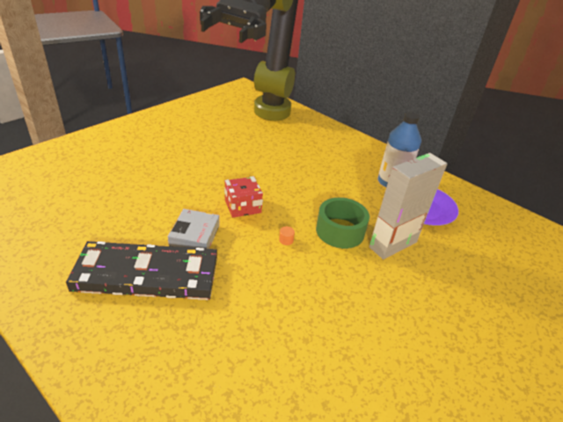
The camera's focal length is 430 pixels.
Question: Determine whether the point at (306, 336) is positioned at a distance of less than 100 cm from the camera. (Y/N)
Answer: Y

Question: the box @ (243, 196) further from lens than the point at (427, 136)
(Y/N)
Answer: N

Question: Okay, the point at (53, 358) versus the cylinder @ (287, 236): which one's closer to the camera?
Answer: point at (53, 358)

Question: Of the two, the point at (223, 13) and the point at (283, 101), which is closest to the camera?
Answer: point at (223, 13)

